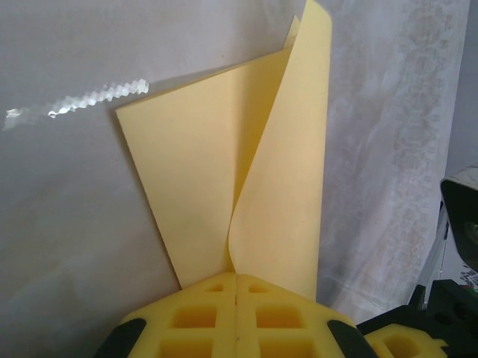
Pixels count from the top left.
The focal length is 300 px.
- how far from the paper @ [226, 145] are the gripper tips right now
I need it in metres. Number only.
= 0.046
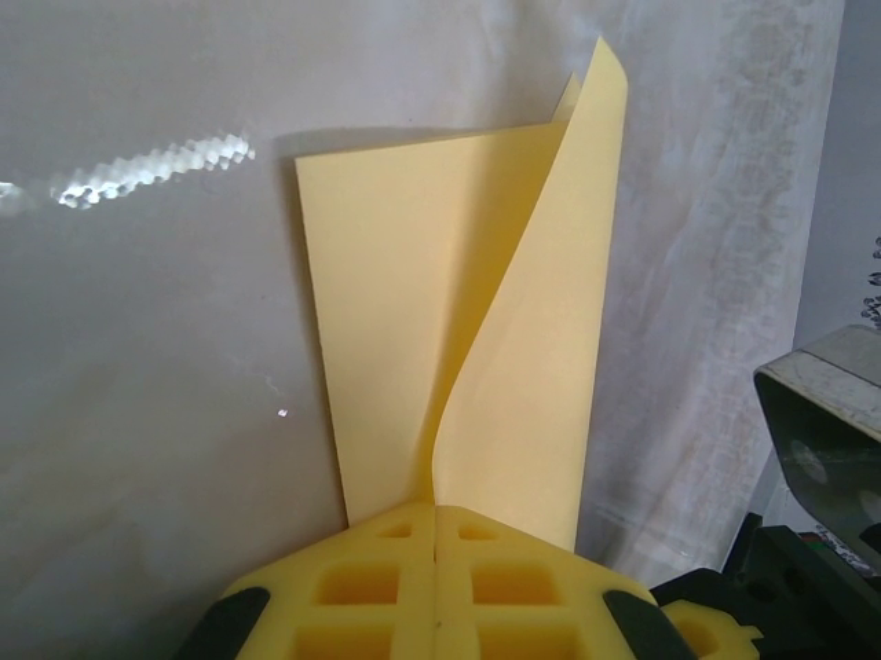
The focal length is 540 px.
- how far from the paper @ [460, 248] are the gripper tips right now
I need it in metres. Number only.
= 0.049
